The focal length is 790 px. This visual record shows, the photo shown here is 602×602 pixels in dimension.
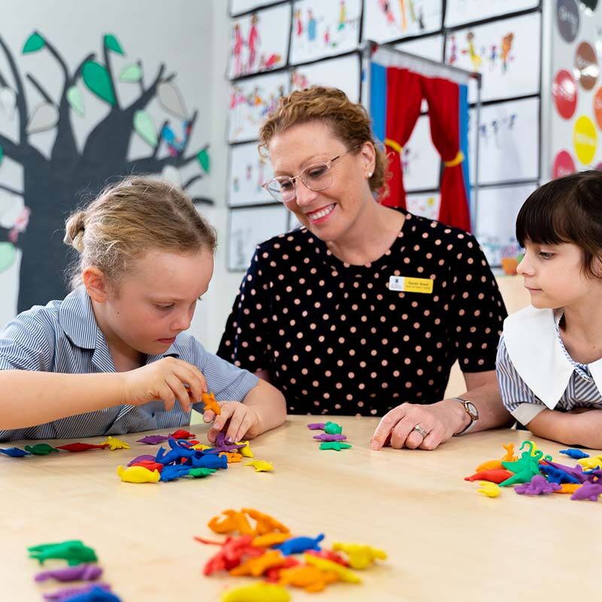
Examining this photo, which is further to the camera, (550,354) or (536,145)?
(536,145)

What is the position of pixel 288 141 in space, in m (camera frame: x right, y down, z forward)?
(-0.03, -0.40, 1.97)

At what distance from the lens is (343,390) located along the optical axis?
205 cm

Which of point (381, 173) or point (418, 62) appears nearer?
point (381, 173)

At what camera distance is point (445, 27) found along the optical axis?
397 cm

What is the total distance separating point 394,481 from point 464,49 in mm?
3229

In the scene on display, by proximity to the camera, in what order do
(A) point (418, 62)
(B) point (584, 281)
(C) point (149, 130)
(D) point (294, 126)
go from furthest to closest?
(C) point (149, 130), (A) point (418, 62), (D) point (294, 126), (B) point (584, 281)

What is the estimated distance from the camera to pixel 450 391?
338cm

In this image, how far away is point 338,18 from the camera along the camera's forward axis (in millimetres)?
4453

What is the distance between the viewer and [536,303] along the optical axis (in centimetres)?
157

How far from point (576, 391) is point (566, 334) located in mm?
128

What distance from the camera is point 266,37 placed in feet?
16.1

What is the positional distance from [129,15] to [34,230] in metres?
1.46

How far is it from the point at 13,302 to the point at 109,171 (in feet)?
3.14

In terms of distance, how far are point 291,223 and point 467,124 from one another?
1.38 metres

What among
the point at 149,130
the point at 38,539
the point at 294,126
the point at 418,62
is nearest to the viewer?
the point at 38,539

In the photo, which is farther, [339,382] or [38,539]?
[339,382]

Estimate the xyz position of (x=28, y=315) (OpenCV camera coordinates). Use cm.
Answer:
(-52, 3, 152)

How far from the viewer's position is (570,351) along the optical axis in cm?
159

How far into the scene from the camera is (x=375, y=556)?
738 millimetres

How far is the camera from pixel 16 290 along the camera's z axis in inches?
171

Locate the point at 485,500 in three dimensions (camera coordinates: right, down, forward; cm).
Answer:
(24, 26, 102)

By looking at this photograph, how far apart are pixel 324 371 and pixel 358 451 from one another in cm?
69
